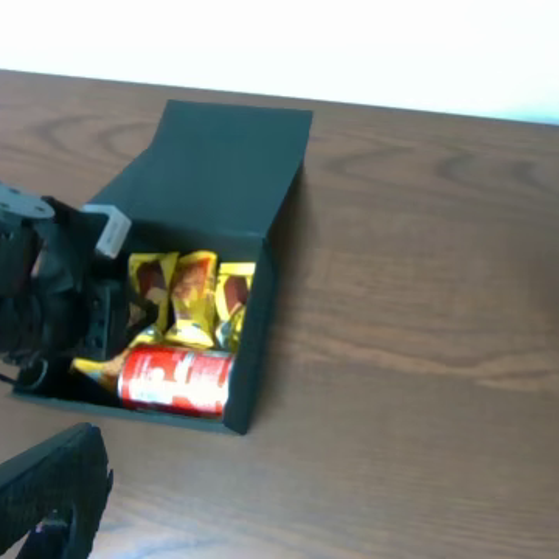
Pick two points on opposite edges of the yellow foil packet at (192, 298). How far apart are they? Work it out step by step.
True size ~ 4.3 cm
Edge pixels: (171, 297), (213, 299)
Size in the image = sqrt((213 - 171)**2 + (299 - 297)**2) = 42 px
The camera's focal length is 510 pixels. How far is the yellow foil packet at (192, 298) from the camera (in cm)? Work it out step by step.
Distance from the camera = focal length * true size / size in the image = 510 * 4.3 / 42 = 52.2 cm
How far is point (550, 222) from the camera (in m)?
0.582
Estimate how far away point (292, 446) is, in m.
0.487
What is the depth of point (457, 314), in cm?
53.9
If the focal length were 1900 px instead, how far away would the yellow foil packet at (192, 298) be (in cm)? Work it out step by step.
Distance from the camera = focal length * true size / size in the image = 1900 * 4.3 / 42 = 194.5 cm
